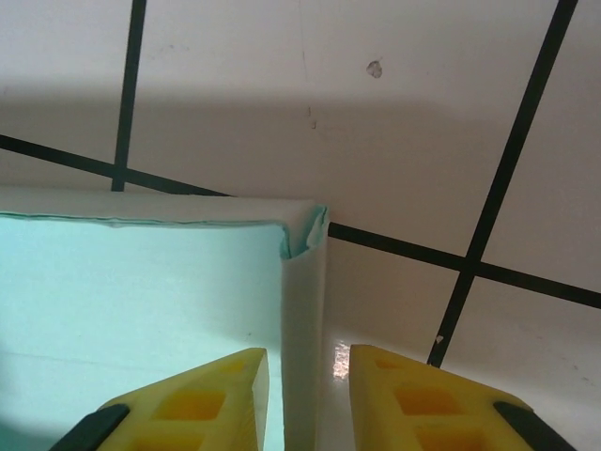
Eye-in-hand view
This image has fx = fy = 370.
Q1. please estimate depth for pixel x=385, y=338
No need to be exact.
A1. The distance from the camera to pixel x=385, y=338 is 10 centimetres.

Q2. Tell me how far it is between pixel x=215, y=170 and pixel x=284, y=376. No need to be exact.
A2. Pixel x=284, y=376 lies at a distance from pixel x=215, y=170 of about 6 centimetres.

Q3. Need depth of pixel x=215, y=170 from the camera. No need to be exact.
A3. As far as I can tell, pixel x=215, y=170 is 10 centimetres from the camera.

